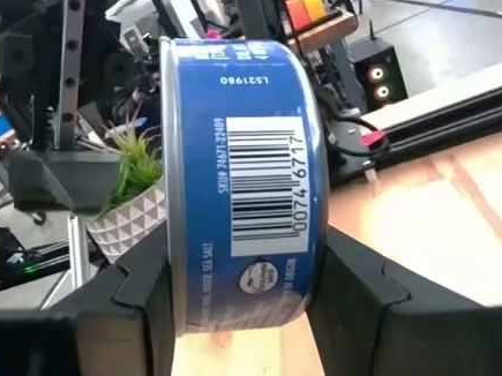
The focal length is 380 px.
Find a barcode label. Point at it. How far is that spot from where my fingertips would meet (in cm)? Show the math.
Where the fingertips would meet: at (242, 230), depth ≈ 10.9 cm
Barcode label: at (271, 186), depth ≈ 7.7 cm
Forward = object depth − fingertip depth = 7.7 − 10.9 = -3.2 cm
Right of the fingertips ≈ 0.3 cm
Down from the fingertips ≈ -1.4 cm
Straight-line distance = √(forward² + right² + down²) = √((-3.2)² + 0.3² + (-1.4)²) = 3.5 cm
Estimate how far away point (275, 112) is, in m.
0.082
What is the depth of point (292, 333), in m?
0.321
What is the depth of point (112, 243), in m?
0.435
